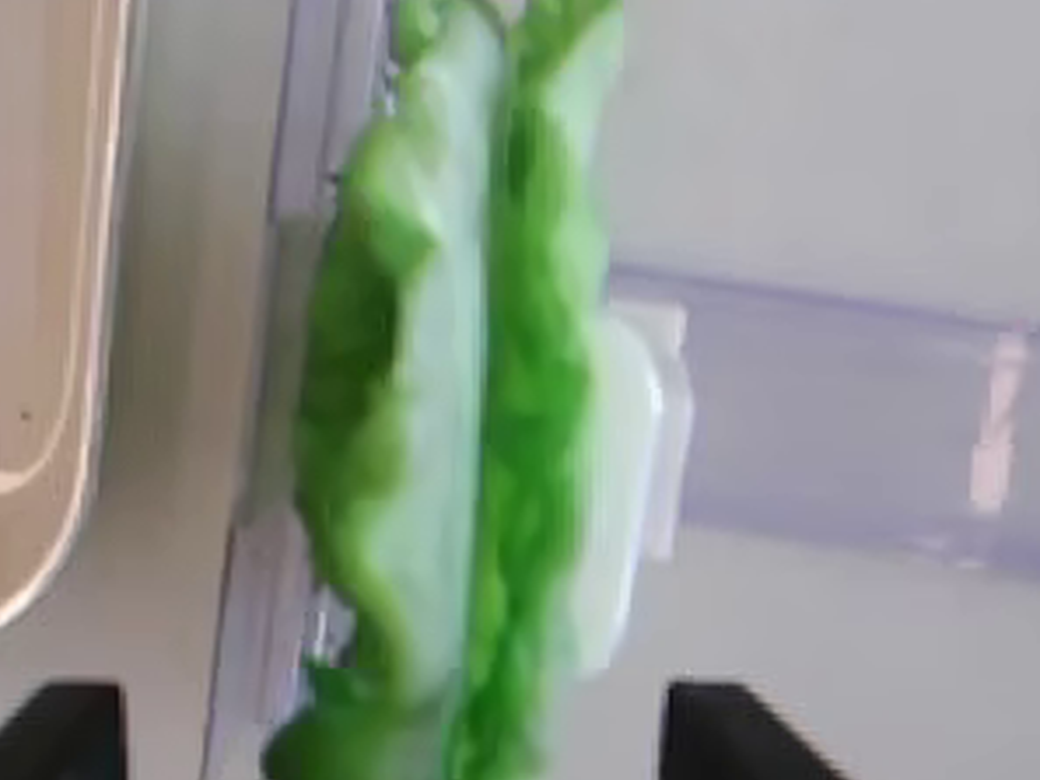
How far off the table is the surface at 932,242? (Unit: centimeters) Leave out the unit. 0.0
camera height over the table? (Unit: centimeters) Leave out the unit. 23.2
